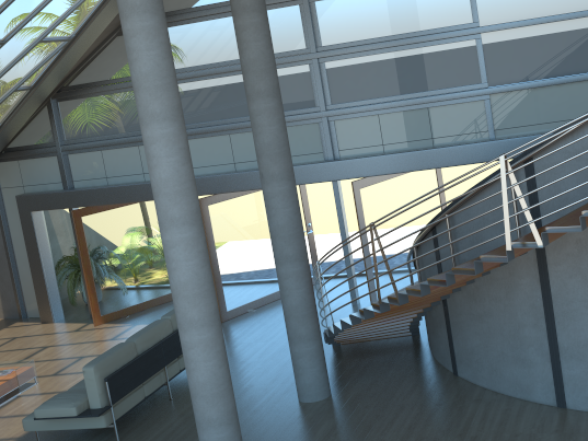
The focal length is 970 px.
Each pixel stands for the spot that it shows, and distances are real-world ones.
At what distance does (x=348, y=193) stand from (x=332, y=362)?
1508 centimetres

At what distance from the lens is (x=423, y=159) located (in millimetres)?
13926

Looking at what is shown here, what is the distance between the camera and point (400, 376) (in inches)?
449

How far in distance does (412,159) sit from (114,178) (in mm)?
5263

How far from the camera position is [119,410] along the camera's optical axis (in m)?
11.2

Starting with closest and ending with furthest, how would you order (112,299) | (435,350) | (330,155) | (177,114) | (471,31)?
(177,114), (435,350), (471,31), (330,155), (112,299)

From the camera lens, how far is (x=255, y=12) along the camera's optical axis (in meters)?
10.4

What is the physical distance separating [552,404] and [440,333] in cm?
194

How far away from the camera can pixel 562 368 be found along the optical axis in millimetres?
9465

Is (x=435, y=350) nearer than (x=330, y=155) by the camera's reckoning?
Yes

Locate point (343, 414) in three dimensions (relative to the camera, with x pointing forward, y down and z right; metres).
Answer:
(10.57, 2.08, 0.54)

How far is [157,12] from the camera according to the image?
8.36m

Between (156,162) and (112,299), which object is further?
(112,299)

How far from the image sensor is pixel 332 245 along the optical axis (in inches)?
781

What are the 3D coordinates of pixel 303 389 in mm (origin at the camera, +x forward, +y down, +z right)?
(11119, 1901, 122)

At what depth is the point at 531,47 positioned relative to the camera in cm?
1347

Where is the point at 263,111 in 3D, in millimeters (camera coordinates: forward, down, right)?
(10592, -1190, -328)

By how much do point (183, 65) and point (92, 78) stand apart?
1.78 metres

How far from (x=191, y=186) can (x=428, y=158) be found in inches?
237

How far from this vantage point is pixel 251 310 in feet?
51.9

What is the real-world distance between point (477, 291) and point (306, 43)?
571 cm

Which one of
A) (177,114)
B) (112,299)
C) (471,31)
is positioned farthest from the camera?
(112,299)
